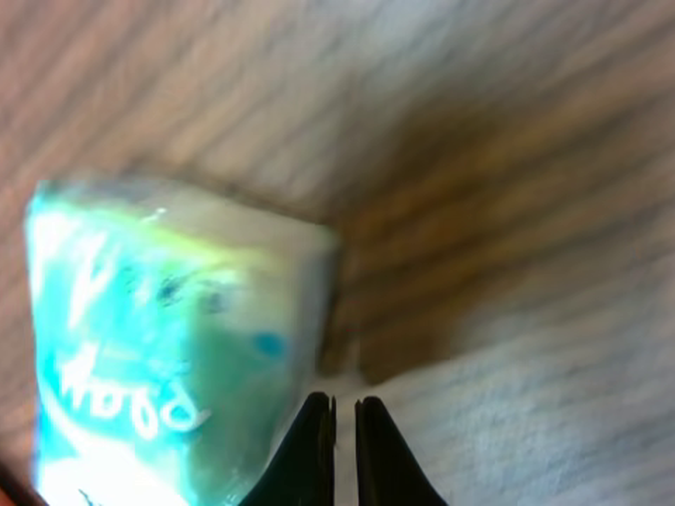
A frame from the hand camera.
> Could you estimate how far point (135, 114) is from the camera?
95 millimeters
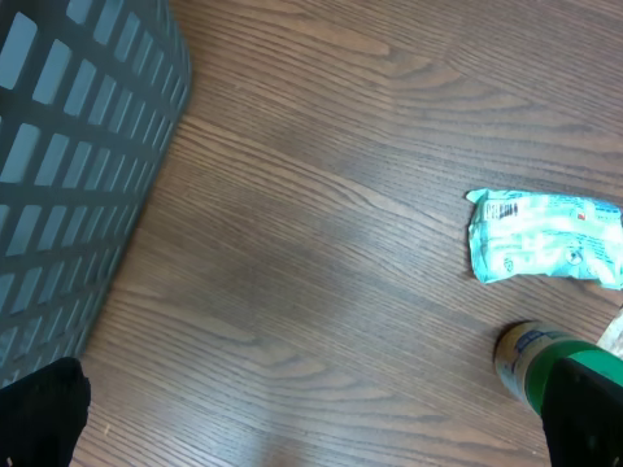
> Could you estimate how far point (622, 138) is from the camera?
370 millimeters
